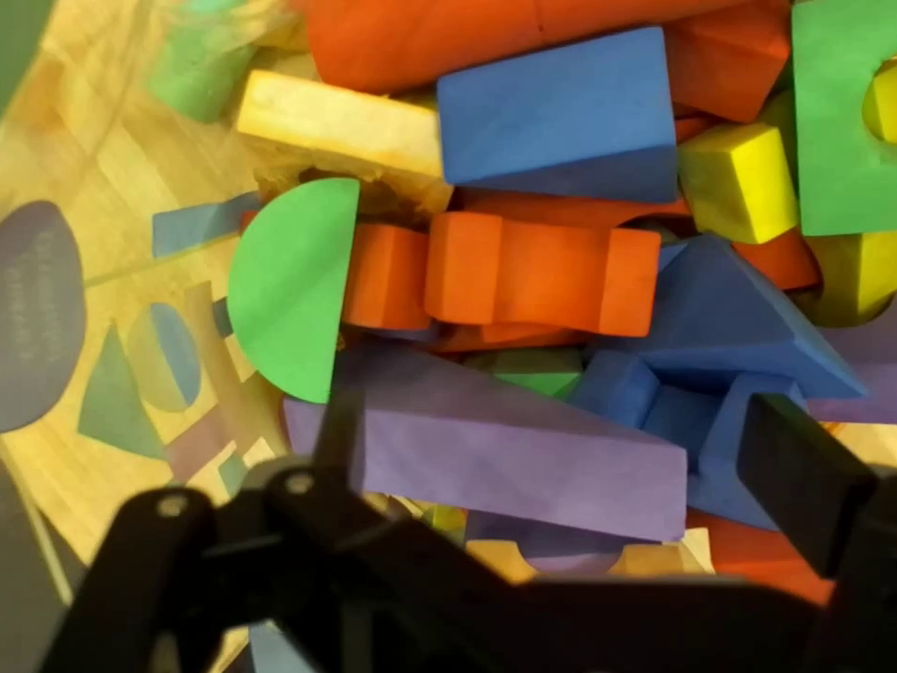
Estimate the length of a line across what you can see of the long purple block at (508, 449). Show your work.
Actual span: about 4.8 cm
Edges: (497, 515), (520, 388)
Span in pixels = sqrt((520 - 497)^2 + (515 - 388)^2) = 129 px
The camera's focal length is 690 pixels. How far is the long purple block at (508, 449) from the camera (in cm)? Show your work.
Depth = focal length * actual span / span in pixels = 690 * 4.8 / 129 = 25.7 cm
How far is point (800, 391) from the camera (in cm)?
23.0
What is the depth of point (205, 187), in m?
0.372
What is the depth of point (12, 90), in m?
0.114
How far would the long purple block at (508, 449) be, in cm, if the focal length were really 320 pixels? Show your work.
Depth = focal length * actual span / span in pixels = 320 * 4.8 / 129 = 11.9 cm
